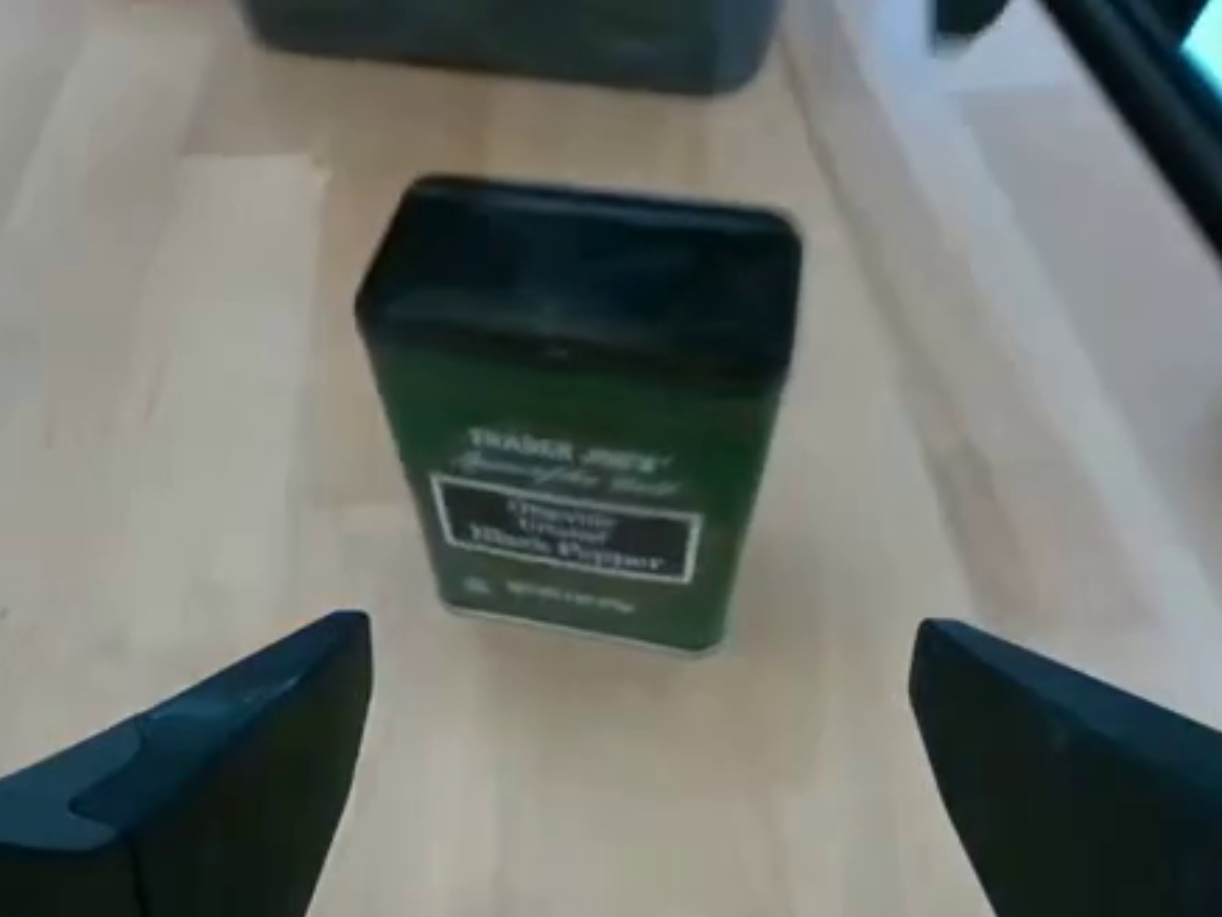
### For this image, determine the depth of the small dark green rectangular tin.
A) 0.122 m B) 0.044 m C) 0.073 m
A

### Looking at the small dark green rectangular tin, how wide is it?
A) 0.457 m B) 0.225 m C) 0.111 m D) 0.055 m
D

